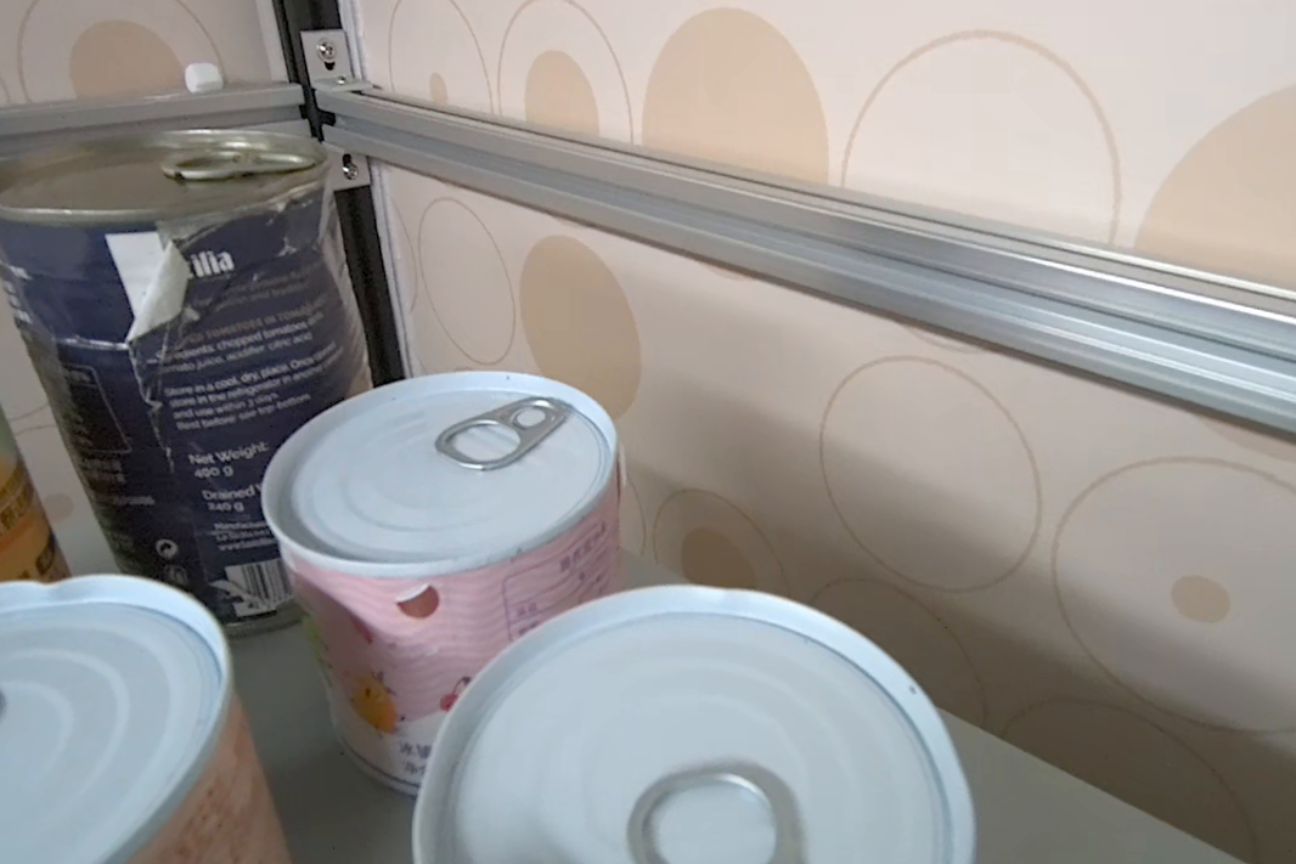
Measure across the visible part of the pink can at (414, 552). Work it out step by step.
Real size ≈ 7.9 cm
Edge pixels: (316, 651), (576, 391)
Apparent size = √((576 − 316)² + (651 − 391)²) = 368 px
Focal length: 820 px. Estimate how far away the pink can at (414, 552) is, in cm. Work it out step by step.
Distance = focal length × real size ÷ apparent size = 820 × 7.9 ÷ 368 = 17.6 cm
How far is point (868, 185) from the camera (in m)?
0.32
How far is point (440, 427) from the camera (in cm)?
19.1
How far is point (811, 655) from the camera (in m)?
0.13
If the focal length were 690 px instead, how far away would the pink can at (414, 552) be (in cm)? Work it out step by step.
Distance = focal length × real size ÷ apparent size = 690 × 7.9 ÷ 368 = 14.8 cm
